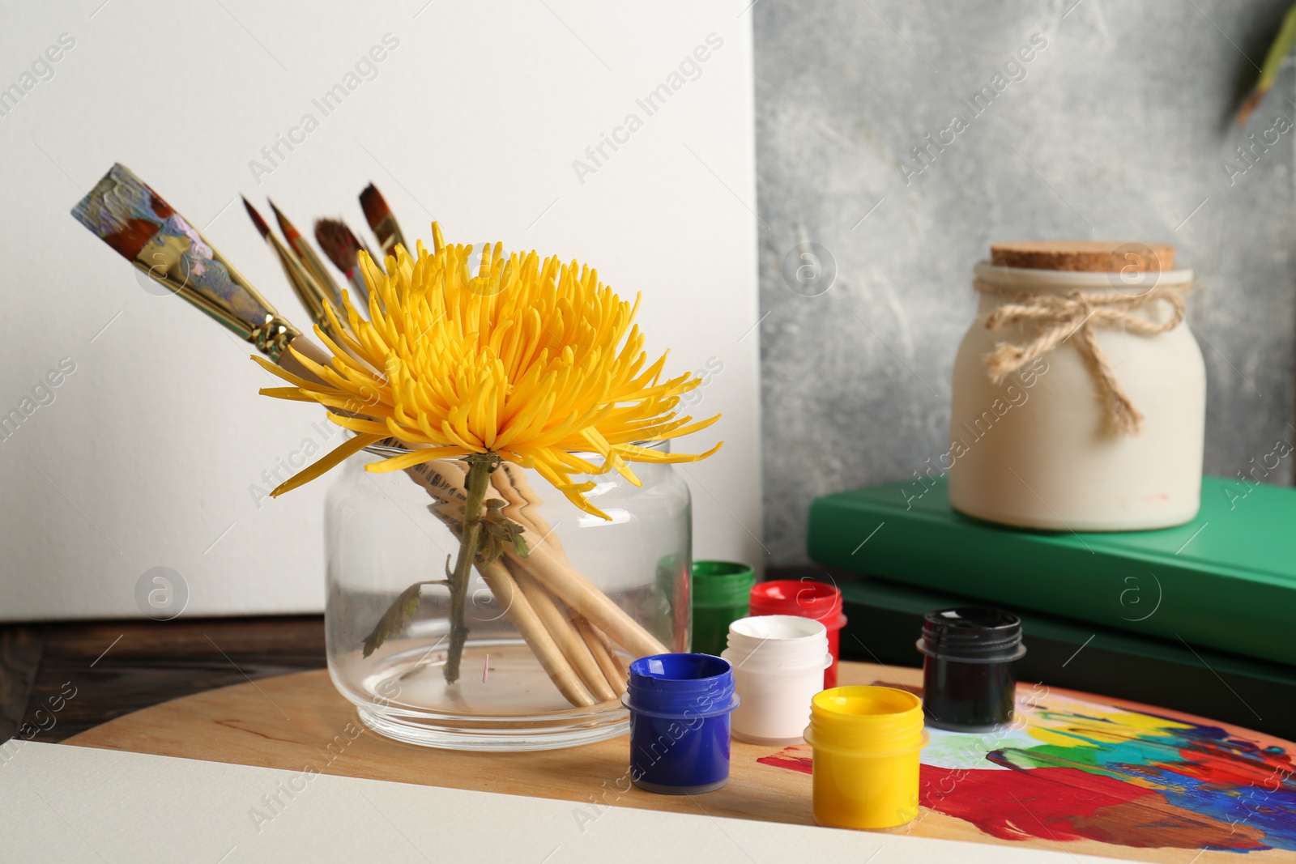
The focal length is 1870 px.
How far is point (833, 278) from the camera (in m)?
0.80
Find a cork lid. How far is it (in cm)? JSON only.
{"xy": [1084, 255], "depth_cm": 66.5}
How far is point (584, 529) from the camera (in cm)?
56.2
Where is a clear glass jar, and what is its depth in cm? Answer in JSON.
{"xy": [496, 647], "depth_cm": 57.4}
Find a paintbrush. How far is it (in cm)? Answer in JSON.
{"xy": [187, 266], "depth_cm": 54.4}
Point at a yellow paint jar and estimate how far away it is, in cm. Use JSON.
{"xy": [866, 755], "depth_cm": 51.4}
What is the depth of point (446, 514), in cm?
55.2
